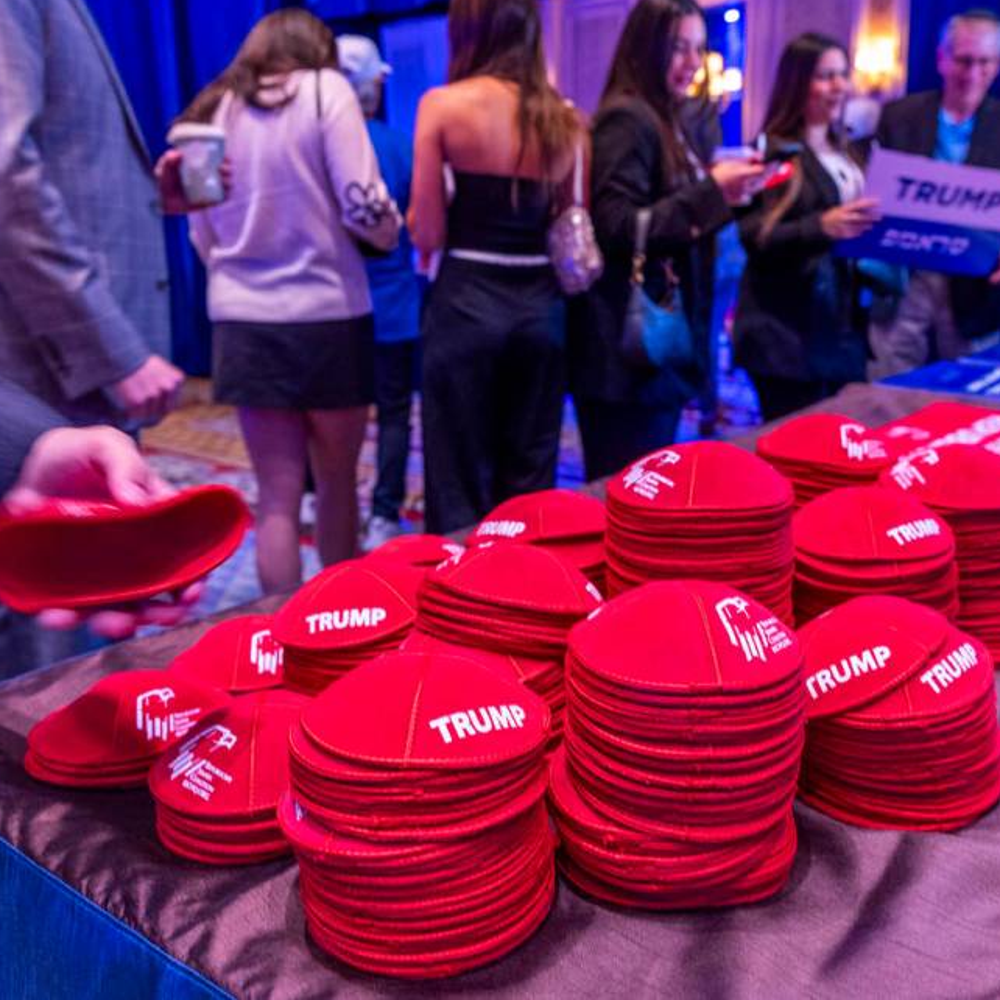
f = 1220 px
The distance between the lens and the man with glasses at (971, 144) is 332.8 cm.
